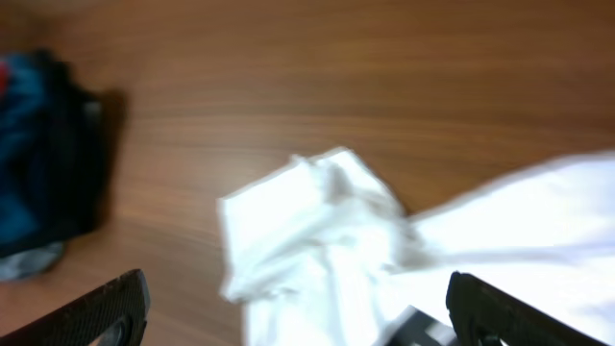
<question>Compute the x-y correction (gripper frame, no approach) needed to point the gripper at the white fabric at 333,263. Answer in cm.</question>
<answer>right: 2.4, down: 11.0</answer>
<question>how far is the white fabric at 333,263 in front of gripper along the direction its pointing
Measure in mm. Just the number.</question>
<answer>137</answer>
